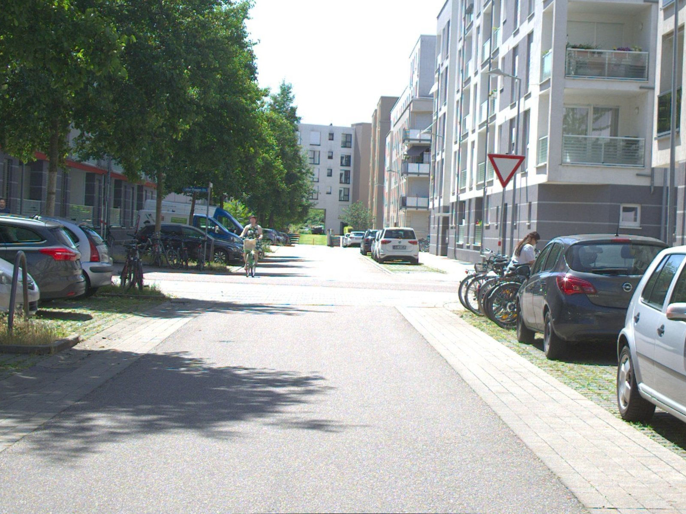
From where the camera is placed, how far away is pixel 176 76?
29.5 m

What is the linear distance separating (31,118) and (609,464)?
72.4ft

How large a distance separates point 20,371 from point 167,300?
42.2 feet

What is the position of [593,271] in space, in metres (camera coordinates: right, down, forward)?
(2.89, 0.17, 16.93)

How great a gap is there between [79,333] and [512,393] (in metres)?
6.84

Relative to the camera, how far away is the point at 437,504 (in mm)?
7931

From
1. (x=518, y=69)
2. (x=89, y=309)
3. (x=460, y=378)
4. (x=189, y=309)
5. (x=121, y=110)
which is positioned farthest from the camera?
(x=518, y=69)

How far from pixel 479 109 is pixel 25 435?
68655 mm

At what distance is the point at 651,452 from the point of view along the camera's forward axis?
33.1ft

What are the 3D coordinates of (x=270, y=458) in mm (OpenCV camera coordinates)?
(-463, 1274, 9366)

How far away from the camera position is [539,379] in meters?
14.7

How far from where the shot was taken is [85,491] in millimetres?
8211

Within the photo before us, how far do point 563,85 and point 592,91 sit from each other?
260cm

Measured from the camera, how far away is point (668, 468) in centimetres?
932

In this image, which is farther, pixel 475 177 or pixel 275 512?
pixel 475 177

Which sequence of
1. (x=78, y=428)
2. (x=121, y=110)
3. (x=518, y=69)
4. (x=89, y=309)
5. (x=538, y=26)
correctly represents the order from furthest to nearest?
(x=518, y=69), (x=538, y=26), (x=121, y=110), (x=89, y=309), (x=78, y=428)

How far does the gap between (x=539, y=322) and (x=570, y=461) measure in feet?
32.4

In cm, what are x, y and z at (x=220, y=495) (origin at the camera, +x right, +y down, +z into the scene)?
(-68, 130, 809)

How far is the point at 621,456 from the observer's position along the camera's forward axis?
980cm

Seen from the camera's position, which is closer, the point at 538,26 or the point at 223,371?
the point at 223,371

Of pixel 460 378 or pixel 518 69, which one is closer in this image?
pixel 460 378

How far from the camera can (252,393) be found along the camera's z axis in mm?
13070

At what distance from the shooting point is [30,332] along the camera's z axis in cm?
1701
